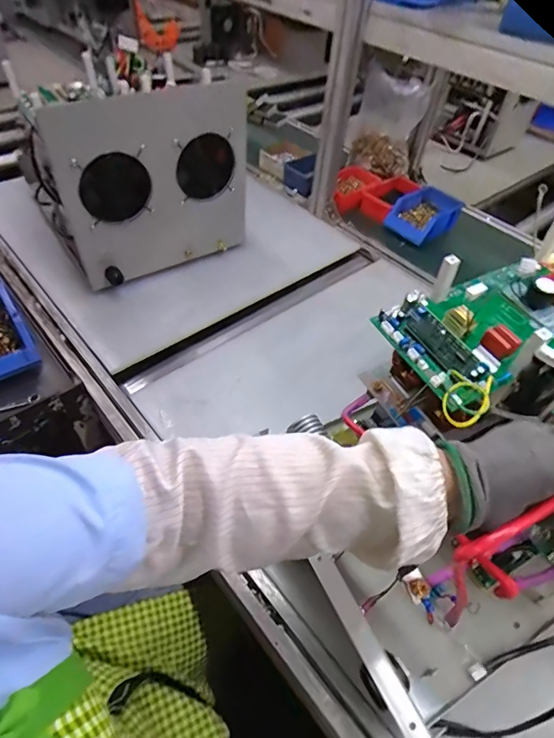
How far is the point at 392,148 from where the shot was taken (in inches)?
40.77

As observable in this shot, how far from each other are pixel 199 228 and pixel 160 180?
5.21 inches

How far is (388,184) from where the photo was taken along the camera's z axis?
1.028 metres

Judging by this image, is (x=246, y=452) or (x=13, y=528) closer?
(x=13, y=528)

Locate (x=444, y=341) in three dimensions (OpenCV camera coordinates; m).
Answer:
(0.152, -0.025, 0.389)

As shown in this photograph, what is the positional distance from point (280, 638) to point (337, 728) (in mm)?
93

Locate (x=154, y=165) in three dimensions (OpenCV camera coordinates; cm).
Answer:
(-18.5, -30.7, 64.3)

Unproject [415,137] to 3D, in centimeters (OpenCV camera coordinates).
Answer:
(33.8, -56.6, 104.1)

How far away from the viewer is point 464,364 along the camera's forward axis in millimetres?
372

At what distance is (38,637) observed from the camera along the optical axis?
243 mm

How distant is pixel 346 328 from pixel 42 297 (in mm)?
564

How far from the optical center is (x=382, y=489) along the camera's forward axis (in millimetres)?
291

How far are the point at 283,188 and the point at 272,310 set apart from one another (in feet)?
1.385

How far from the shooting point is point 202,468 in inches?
11.30

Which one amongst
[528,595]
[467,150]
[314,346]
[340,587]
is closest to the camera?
[340,587]

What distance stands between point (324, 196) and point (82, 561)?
88.6 cm

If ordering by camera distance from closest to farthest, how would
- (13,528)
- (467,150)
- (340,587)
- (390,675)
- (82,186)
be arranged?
(13,528) < (390,675) < (340,587) < (82,186) < (467,150)

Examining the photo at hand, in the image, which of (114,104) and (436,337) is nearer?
(436,337)

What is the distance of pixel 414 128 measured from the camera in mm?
1030

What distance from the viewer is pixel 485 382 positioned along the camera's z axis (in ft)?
1.236

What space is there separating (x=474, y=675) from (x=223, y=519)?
1.106ft

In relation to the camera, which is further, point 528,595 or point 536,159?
point 536,159

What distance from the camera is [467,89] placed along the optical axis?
1247 millimetres
